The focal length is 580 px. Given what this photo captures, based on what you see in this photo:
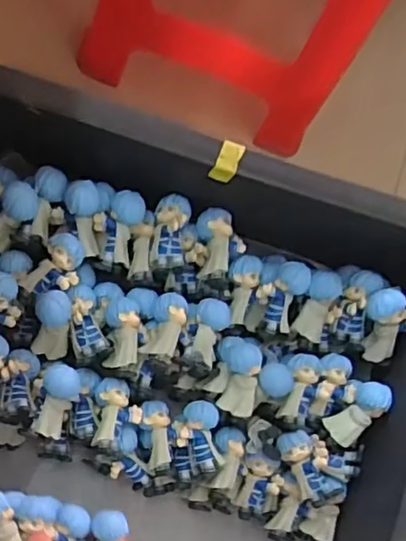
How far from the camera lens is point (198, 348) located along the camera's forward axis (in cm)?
46.6

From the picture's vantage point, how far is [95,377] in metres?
0.46

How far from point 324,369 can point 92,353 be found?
192 mm

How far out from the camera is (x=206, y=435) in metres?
0.46

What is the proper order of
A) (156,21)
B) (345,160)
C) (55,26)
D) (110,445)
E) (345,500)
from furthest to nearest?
1. (345,160)
2. (55,26)
3. (156,21)
4. (345,500)
5. (110,445)

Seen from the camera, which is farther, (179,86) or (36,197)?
(179,86)

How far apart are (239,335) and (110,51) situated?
1.675 feet

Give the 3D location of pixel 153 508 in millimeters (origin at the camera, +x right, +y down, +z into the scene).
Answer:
(-40, 209, 482)

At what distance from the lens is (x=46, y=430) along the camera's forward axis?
16.30 inches

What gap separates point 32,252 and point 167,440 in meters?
0.18

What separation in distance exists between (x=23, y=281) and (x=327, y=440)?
27.5cm

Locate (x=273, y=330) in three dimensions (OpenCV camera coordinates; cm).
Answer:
(5.7, 5.3, 49.9)

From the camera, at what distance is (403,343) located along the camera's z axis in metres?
0.51

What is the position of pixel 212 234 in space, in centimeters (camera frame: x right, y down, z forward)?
(0.5, -2.4, 48.7)

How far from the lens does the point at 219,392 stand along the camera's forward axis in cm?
47.1

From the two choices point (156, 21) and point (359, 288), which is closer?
point (359, 288)

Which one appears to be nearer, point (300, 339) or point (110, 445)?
point (110, 445)

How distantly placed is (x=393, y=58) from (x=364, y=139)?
0.363 feet

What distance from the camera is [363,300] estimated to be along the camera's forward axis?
505 mm

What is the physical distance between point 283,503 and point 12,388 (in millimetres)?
244

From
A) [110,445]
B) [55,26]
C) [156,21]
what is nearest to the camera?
[110,445]

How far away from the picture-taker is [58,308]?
428mm

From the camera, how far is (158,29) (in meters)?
0.83
